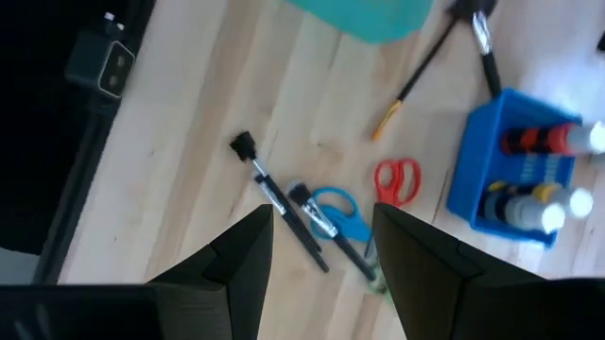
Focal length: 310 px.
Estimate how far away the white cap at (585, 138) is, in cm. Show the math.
Physical size ≈ 2.5 cm
Endpoints: (585, 127), (585, 152)
Size in the image = 152 - 127 = 25 px
Distance from the camera = focal length · physical size / size in the image = 310 · 2.5 / 25 = 31.0 cm
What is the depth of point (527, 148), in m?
0.349
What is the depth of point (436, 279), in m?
0.074
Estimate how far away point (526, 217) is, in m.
0.296
